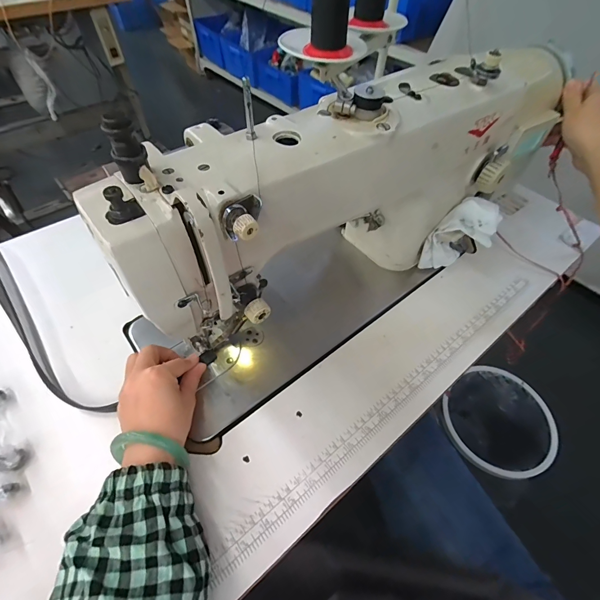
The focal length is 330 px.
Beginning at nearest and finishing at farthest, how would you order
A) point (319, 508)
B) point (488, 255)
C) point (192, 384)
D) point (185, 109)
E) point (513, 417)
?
point (319, 508), point (192, 384), point (488, 255), point (513, 417), point (185, 109)

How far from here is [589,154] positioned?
36.5 centimetres

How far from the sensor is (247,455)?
323 millimetres

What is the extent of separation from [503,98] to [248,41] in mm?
1959

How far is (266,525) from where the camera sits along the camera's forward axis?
0.956 ft

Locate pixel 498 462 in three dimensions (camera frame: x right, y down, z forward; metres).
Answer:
(0.606, 0.497, 1.007)

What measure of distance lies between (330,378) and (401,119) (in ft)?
0.862

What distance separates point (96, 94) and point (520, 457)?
217.0 cm

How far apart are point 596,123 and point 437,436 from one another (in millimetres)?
442

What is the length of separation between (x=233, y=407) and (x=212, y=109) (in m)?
2.161

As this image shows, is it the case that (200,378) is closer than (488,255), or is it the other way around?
(200,378)

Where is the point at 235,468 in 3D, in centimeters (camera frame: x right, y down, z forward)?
(-6.2, 16.2, 31.6)

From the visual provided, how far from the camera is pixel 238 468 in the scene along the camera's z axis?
31.6cm

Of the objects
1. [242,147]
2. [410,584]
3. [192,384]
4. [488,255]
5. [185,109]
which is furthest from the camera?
[185,109]

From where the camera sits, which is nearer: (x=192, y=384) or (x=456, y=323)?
(x=192, y=384)

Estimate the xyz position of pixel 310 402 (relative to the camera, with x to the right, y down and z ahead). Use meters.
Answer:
(0.011, 0.111, 0.356)

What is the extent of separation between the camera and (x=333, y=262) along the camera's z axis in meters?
0.487

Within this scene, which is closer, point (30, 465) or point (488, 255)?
point (30, 465)

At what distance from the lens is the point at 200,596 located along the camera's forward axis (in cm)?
23.4

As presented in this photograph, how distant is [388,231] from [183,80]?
243.6cm

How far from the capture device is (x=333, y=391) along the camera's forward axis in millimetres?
365

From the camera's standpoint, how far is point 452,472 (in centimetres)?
48.4

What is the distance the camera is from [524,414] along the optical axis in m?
0.887
